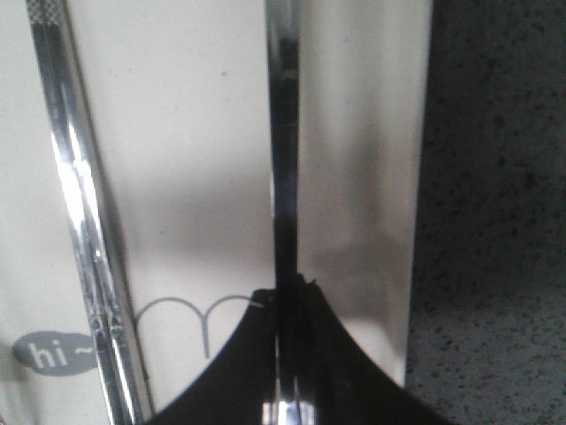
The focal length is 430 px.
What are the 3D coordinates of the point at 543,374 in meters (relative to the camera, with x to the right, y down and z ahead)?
(0.087, 0.057, 0.146)

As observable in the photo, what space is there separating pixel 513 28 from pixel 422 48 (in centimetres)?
2.4

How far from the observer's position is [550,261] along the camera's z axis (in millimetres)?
133

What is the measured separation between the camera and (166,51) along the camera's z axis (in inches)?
4.62

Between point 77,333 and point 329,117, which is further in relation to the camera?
point 77,333

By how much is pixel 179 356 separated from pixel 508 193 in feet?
0.379

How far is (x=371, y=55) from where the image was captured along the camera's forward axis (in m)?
0.115

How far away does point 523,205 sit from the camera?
12.8cm

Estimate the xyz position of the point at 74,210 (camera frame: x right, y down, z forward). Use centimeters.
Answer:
(-6.2, 0.2, 13.1)

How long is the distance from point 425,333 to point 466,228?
0.123 ft

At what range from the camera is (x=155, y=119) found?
123 millimetres

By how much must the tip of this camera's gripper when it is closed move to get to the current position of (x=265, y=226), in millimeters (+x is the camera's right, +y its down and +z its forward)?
(-7, -25, 15)

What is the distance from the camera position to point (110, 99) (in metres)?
0.122

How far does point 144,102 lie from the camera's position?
122 mm

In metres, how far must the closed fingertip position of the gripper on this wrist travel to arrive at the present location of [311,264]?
0.023

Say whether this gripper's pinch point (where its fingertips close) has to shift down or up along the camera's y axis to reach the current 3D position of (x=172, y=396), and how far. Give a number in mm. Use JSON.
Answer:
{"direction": "down", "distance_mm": 35}

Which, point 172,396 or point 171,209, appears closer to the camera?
point 171,209

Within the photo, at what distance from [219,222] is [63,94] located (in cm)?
5.6

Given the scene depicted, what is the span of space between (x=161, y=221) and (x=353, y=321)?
6.8 cm

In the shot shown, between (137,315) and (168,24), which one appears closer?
(168,24)

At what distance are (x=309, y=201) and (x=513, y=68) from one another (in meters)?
0.065

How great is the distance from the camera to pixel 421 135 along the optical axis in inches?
4.84

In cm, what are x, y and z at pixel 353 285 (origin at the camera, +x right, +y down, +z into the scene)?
(2.3, 2.6, 13.7)

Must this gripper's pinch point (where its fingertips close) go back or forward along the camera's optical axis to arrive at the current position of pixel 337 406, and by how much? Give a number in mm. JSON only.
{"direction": "back", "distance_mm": 51}

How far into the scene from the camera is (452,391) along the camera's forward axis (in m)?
0.149
